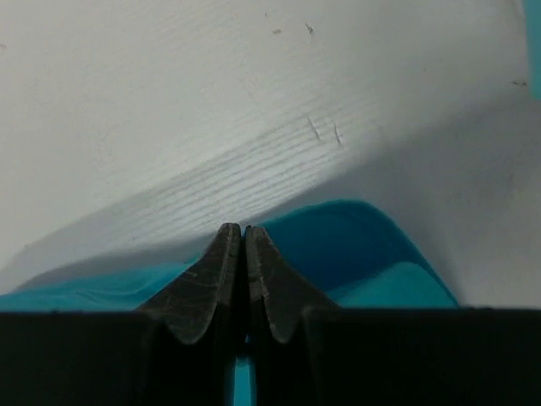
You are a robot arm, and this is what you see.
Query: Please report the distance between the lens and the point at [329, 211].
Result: 250 mm.
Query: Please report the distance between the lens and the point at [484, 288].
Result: 244 mm.
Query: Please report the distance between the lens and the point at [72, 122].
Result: 283 mm.
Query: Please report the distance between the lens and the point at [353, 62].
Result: 240 mm.
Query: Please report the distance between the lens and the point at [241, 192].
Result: 265 mm.
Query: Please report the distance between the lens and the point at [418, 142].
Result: 239 mm.
